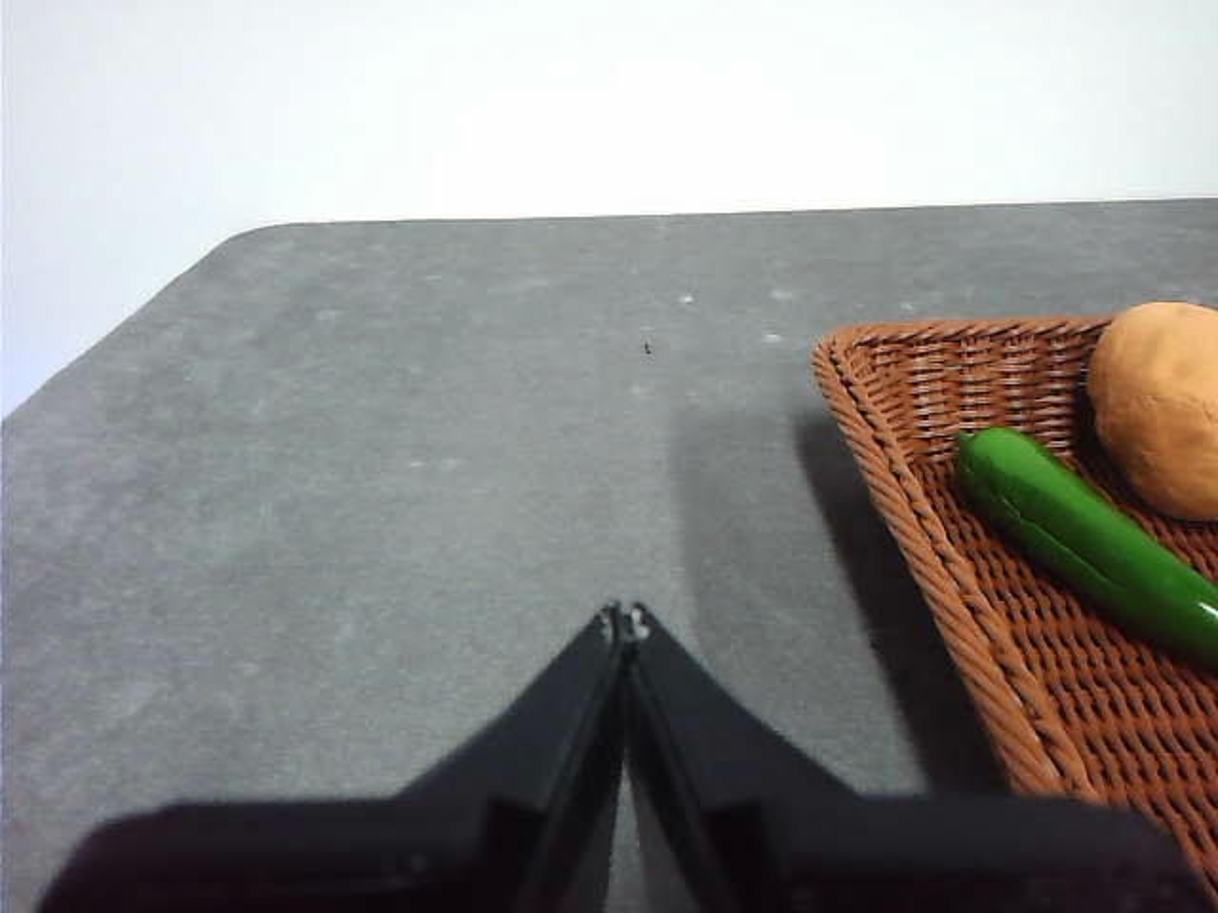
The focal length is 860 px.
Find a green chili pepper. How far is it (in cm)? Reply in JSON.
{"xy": [1017, 484], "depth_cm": 31.7}
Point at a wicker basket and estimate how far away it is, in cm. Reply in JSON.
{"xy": [1093, 714], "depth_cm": 25.9}
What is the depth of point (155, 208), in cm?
72.4
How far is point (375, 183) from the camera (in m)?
0.72
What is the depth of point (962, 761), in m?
0.26
